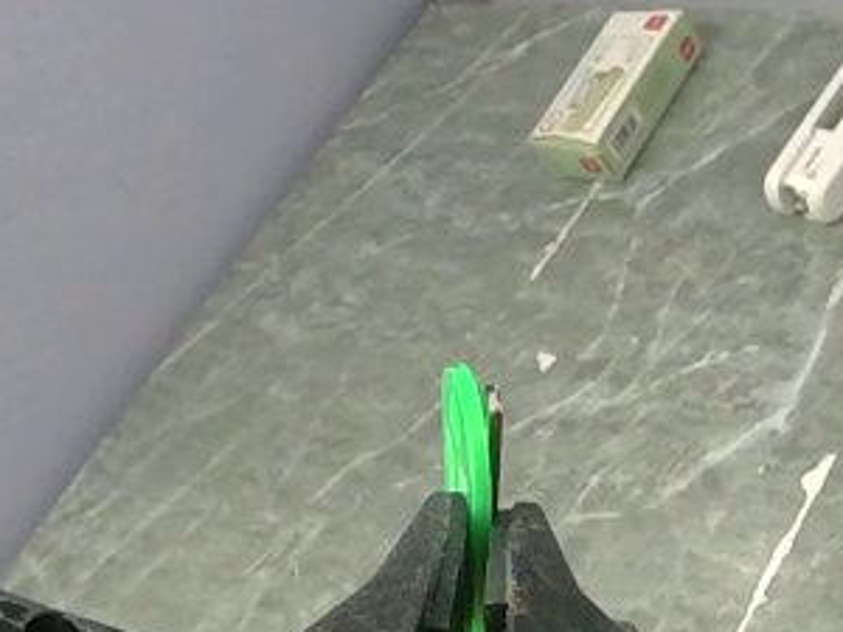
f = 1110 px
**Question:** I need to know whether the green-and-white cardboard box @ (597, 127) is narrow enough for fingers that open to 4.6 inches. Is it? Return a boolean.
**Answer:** true

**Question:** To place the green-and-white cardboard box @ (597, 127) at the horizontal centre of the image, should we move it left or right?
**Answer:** left

